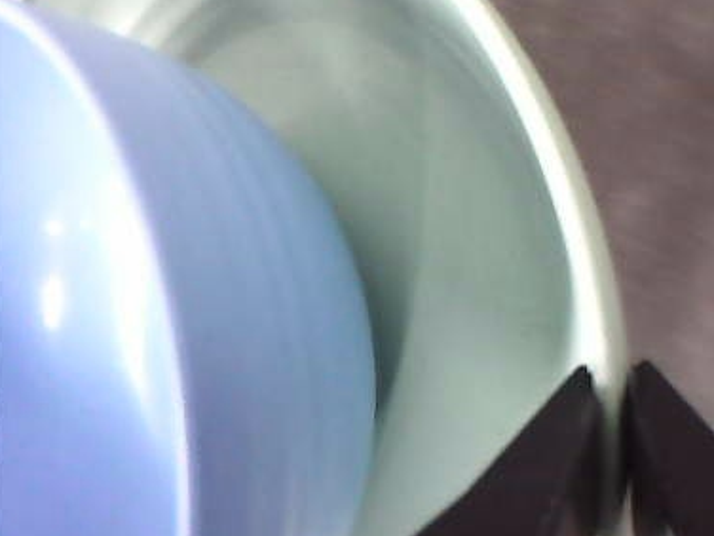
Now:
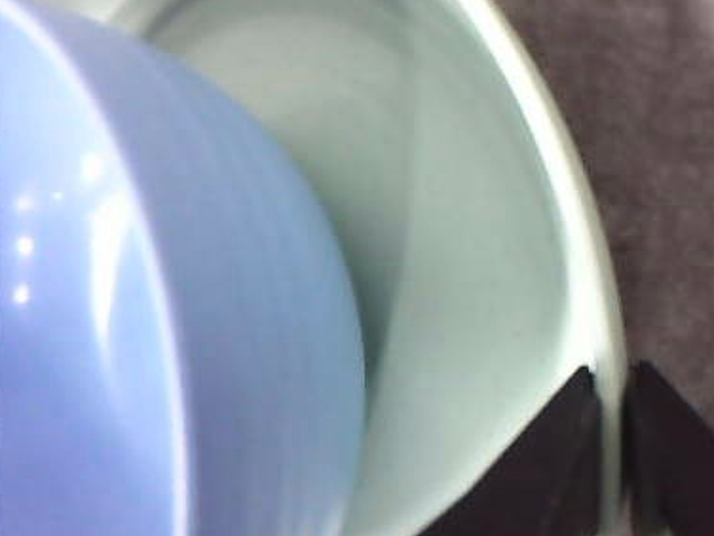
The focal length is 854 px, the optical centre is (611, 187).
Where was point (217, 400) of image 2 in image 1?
moved
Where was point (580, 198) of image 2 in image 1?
moved
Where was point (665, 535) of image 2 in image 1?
on the gripper
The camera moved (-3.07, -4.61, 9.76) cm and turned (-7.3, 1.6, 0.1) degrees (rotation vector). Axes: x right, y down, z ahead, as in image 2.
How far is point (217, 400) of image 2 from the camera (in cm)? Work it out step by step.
Same point in image 1: it moved, so can't triangulate
Estimated depth ≈ 10.6 cm
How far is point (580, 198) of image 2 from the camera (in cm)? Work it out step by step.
Same point in image 1: it moved, so can't triangulate
Estimated depth ≈ 12.3 cm
